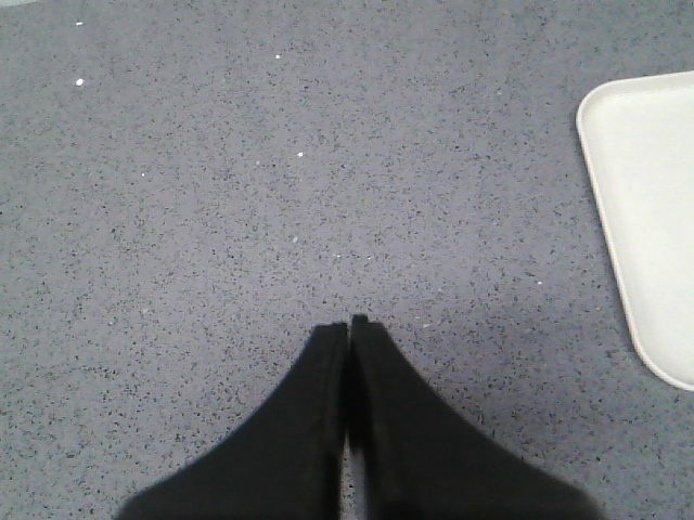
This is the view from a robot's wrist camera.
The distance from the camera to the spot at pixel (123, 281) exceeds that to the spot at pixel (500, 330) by 5.9 centimeters.
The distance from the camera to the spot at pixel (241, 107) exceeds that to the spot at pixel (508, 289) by 10.2 centimeters.
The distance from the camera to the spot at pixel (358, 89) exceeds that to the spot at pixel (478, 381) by 11.1 centimeters.
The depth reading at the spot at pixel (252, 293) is 38.2 centimeters.
